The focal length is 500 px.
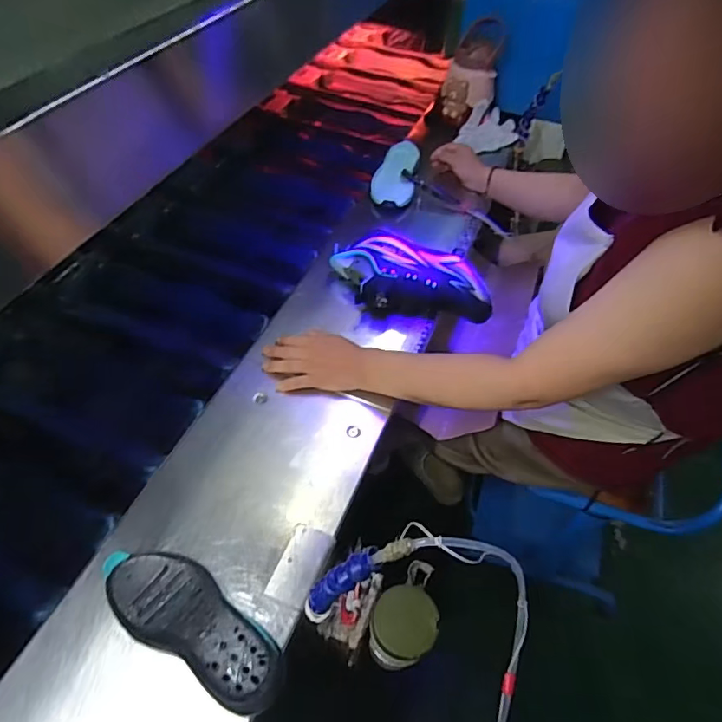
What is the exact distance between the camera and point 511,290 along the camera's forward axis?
1.074 meters

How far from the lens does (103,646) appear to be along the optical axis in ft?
1.654

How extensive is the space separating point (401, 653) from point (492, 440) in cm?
41.3

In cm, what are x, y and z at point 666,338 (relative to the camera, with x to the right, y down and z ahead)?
(32.1, -2.3, 51.5)

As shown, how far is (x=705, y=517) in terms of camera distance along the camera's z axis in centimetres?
79.7

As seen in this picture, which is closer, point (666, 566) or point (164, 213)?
point (164, 213)

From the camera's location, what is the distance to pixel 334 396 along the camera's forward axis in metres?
0.714

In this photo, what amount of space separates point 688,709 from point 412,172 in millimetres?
1416

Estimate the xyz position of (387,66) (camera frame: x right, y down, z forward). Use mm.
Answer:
(89, -962, 1659)

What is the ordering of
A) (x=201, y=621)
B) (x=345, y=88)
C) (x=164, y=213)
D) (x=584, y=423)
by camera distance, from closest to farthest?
1. (x=201, y=621)
2. (x=584, y=423)
3. (x=164, y=213)
4. (x=345, y=88)

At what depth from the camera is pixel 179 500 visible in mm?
614

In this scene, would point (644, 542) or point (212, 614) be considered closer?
point (212, 614)

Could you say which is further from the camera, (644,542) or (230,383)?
(644,542)

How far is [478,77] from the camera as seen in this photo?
1169mm

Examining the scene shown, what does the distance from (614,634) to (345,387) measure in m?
1.091

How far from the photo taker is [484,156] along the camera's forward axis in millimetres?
1211

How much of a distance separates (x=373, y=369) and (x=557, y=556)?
792 mm

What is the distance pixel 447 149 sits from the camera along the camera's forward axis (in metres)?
1.078

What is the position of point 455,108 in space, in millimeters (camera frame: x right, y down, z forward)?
(228, -607, 1215)

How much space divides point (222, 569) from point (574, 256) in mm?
566

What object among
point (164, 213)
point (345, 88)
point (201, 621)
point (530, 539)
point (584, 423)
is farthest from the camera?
point (345, 88)

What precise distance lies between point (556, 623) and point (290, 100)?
153.1 cm

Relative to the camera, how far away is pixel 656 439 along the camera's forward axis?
653 mm
